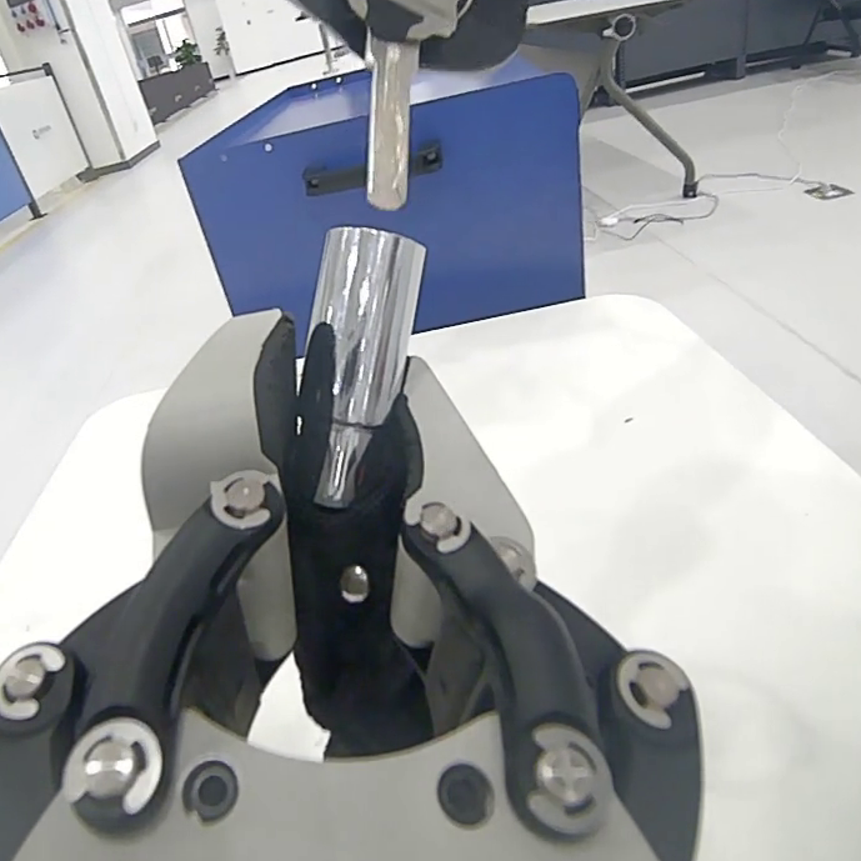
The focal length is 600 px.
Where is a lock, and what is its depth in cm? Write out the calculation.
Location: (361, 336)
Edge pixels: (329, 504), (379, 229)
Span in pixels = sqrt((379 - 329)**2 + (504 - 229)**2) = 280 px
Real span ~ 5.3 cm
Distance = focal length * real span / span in pixels = 600 * 5.3 / 280 = 11.4 cm
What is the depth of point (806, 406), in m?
1.279
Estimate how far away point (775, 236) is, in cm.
196.6
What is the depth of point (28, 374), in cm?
234.5
